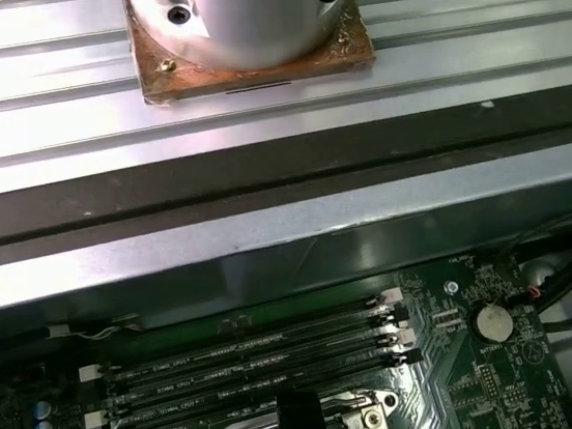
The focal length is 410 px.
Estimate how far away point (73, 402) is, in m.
0.195
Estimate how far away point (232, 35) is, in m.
0.240
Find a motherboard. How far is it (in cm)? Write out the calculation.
Pixel: (423, 352)
Edges: (9, 374), (559, 372)
Size in the image = √((559 - 9)² + (374 - 372)²) = 550 px
True size ≈ 28.1 cm
Depth = focal length × true size / size in the image = 410 × 28.1 / 550 = 20.9 cm
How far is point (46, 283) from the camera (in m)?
0.064
